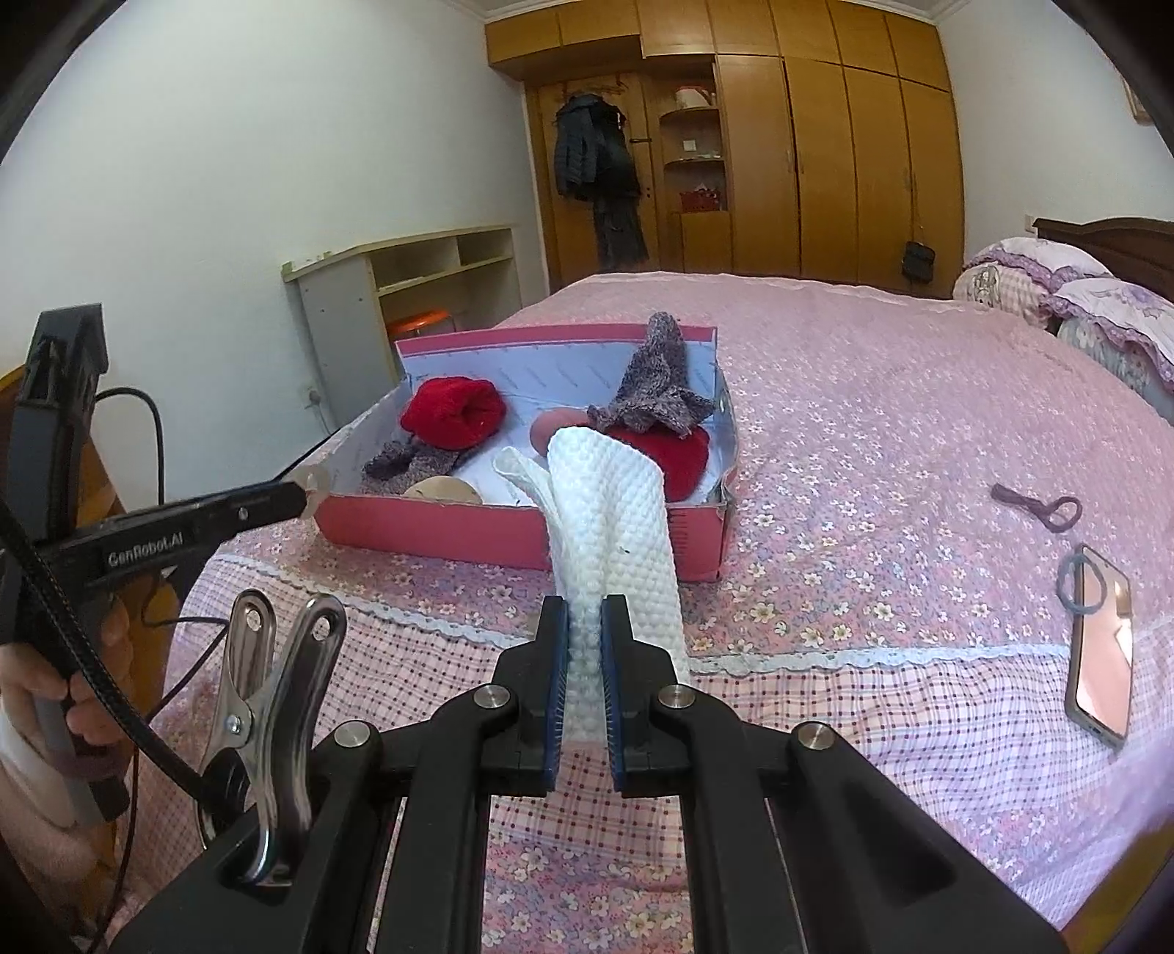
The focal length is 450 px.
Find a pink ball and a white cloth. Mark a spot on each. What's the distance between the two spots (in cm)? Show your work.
Pink ball: at (540, 425), depth ~ 31.7 cm
White cloth: at (601, 494), depth ~ 15.1 cm
Offset across the image ~ 6.1 cm
Depth offset = 31.7 - 15.1 = 16.6 cm
Distance = sqrt(offset across the image**2 + depth offset**2) = sqrt(6.1**2 + 16.6**2) = 17.7 cm
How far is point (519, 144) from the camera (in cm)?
248.7
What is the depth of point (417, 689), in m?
0.205
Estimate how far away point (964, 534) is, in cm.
22.3
